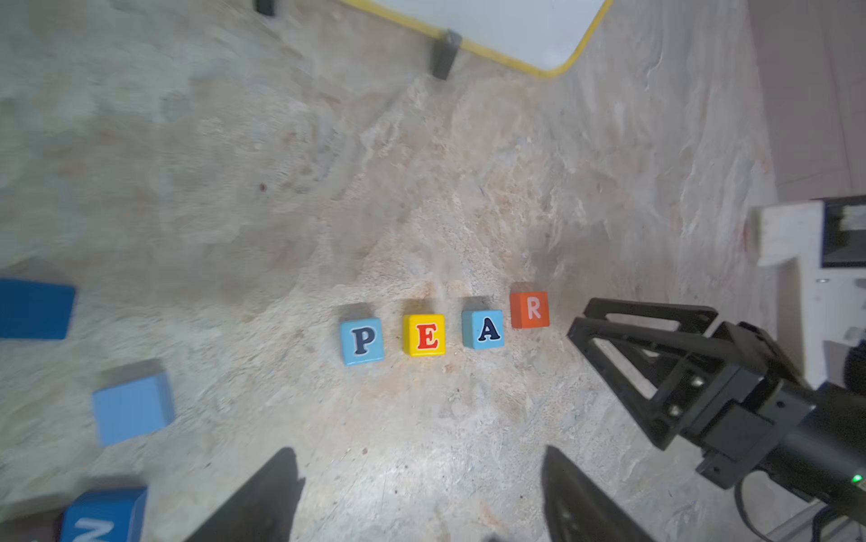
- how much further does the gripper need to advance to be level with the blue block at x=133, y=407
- 2.3in
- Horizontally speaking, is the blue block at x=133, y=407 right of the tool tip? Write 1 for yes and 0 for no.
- 0
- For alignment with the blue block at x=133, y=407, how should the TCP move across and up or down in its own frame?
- left by 6.3in and down by 1.8in
